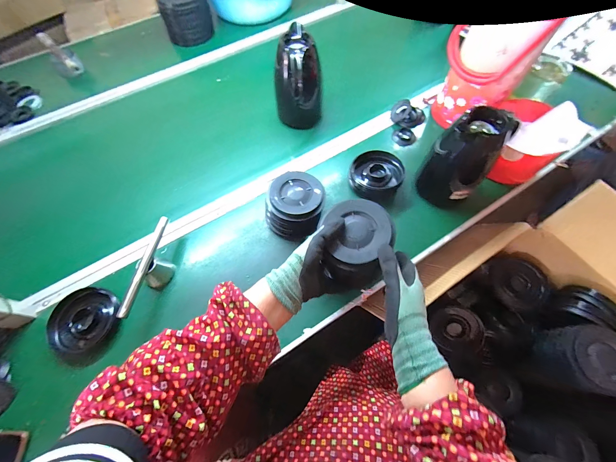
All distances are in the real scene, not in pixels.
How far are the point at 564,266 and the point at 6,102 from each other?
1.583 meters

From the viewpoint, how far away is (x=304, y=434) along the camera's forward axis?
41.2 centimetres

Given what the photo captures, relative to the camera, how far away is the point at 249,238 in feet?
1.989

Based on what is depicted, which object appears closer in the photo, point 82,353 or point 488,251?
point 82,353

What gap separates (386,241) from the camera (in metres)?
0.415

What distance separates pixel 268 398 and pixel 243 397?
9.1 centimetres

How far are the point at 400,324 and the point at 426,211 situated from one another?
1.197 ft

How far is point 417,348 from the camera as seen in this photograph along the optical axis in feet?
1.036

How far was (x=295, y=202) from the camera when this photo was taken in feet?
1.819

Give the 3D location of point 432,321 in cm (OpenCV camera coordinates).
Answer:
(32.1, 23.3, 69.8)

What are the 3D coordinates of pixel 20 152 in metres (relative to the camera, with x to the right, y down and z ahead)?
(-0.750, -0.205, 0.704)

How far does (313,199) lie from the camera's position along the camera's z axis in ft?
1.826

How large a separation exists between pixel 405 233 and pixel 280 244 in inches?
10.90

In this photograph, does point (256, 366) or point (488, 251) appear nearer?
point (256, 366)

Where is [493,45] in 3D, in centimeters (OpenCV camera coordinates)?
(38.8, -38.9, 56.5)

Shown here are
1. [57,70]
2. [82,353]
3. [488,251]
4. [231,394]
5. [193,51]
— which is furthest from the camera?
[193,51]

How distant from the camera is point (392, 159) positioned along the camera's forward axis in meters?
0.619

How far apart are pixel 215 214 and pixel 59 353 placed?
0.387 m

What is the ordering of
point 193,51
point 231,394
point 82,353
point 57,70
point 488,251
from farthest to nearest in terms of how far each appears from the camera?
point 193,51, point 57,70, point 488,251, point 82,353, point 231,394

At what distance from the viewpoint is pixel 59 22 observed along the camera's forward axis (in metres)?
1.205

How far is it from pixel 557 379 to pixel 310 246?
640 millimetres

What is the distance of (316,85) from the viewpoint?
2.277 feet

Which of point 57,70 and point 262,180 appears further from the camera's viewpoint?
point 57,70
